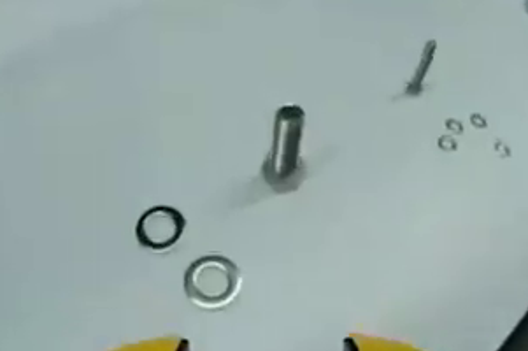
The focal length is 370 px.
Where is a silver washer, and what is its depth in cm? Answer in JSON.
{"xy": [211, 281], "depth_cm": 23.5}
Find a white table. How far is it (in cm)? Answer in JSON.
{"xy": [79, 64], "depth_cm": 35.6}
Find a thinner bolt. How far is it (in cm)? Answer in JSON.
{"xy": [421, 67], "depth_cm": 31.5}
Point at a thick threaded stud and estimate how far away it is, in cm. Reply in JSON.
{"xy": [281, 143], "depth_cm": 24.4}
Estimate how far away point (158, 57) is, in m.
0.360
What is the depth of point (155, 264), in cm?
24.0
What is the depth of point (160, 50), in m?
0.367
